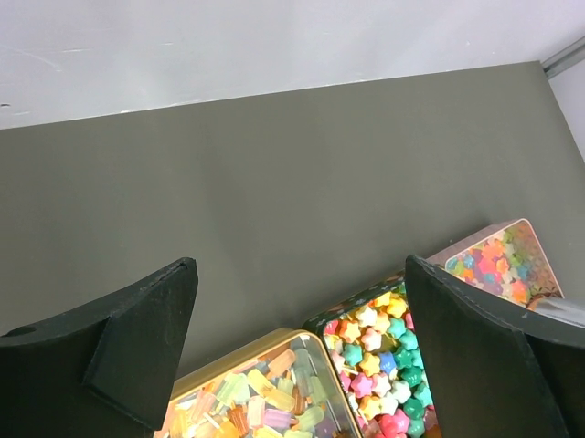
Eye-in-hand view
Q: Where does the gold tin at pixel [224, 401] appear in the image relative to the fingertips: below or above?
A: Below
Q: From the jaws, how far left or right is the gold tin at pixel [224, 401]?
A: Left 0.068 meters
